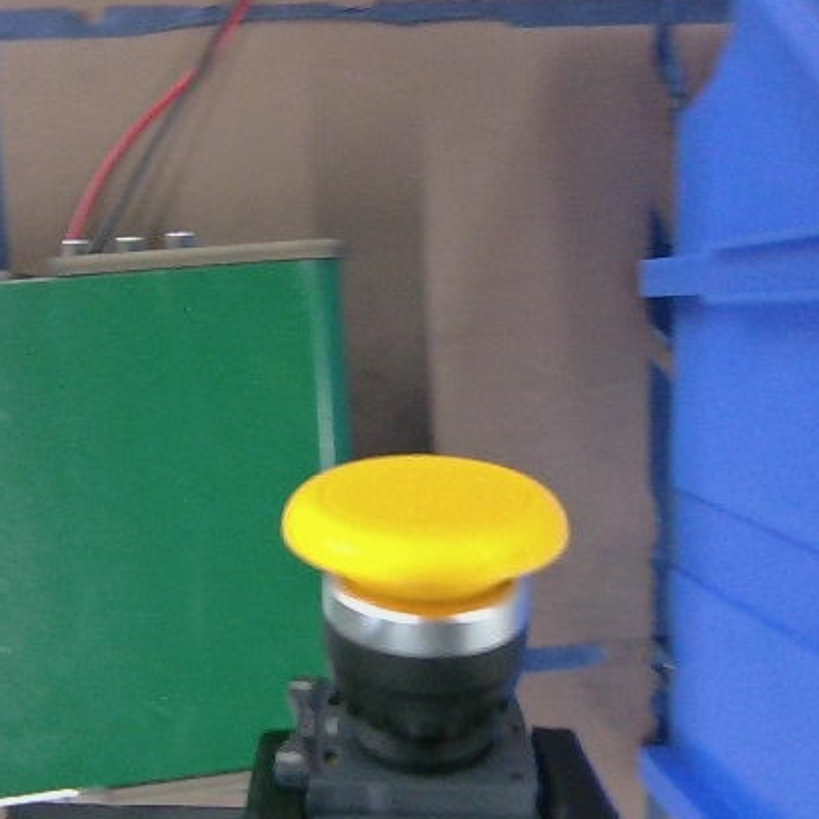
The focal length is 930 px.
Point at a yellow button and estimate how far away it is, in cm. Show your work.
Location: (420, 532)
Edges: (284, 535), (568, 535)
Size in pixels = 568 - 284 = 284 px
True size ≈ 4.2 cm
Distance = focal length · true size / size in pixels = 930 · 4.2 / 284 = 13.8 cm
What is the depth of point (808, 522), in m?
0.269
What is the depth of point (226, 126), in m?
0.341
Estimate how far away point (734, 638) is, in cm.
31.3
